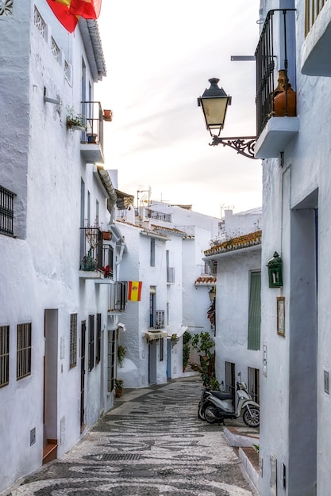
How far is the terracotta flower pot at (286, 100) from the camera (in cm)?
636.3
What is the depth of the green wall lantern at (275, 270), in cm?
707.0
